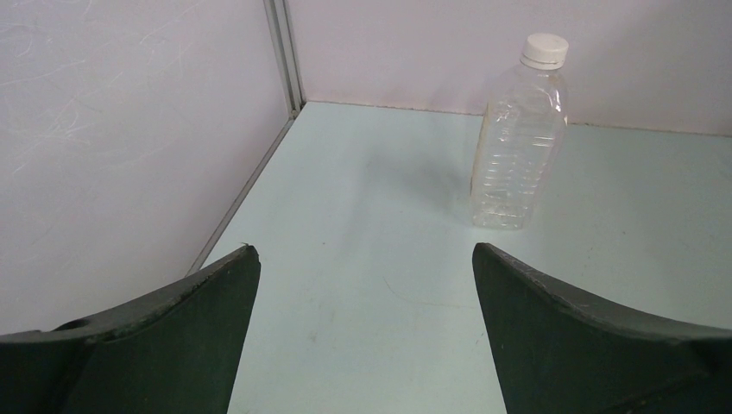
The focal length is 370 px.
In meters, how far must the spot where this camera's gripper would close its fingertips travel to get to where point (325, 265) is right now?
0.321

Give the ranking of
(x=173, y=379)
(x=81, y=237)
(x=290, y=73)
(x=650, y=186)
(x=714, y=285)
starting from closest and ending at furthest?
(x=173, y=379), (x=81, y=237), (x=714, y=285), (x=650, y=186), (x=290, y=73)

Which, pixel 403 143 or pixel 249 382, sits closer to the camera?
pixel 249 382

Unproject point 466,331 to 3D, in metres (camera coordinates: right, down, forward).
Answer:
(0.104, 0.132, 0.394)

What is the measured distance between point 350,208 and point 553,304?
0.451m

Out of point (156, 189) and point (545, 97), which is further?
point (156, 189)

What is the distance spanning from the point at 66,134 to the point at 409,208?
38.8cm

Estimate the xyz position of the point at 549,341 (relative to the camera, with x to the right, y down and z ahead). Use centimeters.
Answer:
(4.1, 3.1, 8.4)

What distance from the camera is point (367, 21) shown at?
0.626 m

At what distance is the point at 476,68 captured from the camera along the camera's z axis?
0.640m

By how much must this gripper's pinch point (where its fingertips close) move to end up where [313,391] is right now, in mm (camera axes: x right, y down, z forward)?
(-51, 160, 209)

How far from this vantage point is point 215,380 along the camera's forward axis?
0.109 m

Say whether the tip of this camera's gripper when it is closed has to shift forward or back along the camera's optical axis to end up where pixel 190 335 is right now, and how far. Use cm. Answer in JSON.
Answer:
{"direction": "back", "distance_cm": 5.5}

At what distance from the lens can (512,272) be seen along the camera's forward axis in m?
0.108

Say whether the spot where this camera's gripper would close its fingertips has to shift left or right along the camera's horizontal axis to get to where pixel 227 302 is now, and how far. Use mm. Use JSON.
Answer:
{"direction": "left", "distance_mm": 43}

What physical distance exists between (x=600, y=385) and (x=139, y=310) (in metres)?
0.094

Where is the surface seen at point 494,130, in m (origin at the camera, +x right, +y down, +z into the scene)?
(0.133, -0.082, 0.393)

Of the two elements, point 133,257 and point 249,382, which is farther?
point 133,257

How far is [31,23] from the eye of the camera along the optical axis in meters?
0.292

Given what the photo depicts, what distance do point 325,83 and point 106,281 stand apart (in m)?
0.501

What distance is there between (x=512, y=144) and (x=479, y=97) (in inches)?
12.29

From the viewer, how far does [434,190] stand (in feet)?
1.799

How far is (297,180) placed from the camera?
1.888ft

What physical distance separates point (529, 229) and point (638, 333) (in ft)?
1.503

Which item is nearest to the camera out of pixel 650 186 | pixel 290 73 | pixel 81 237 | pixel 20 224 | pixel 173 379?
pixel 173 379

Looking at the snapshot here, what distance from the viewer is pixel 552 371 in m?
0.083

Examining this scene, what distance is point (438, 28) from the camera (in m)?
0.608
